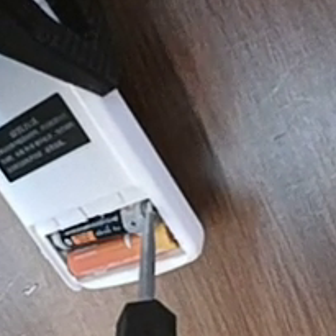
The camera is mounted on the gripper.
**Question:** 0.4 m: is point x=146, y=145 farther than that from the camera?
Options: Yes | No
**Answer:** No

